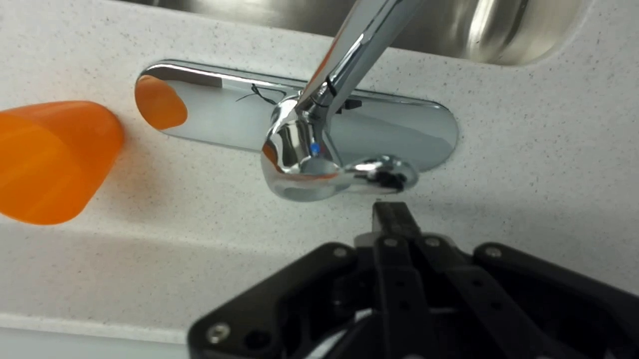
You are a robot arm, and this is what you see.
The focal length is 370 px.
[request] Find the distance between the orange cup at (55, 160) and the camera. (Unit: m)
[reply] around 0.288 m
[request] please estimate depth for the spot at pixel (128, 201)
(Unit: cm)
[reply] around 33.3 cm
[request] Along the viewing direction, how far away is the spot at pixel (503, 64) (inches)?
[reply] around 11.9 in
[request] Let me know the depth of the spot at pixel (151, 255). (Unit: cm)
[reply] around 33.3 cm
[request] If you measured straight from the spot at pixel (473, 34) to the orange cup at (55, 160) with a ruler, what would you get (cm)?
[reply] around 41.1 cm
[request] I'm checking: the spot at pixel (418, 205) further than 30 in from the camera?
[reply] no
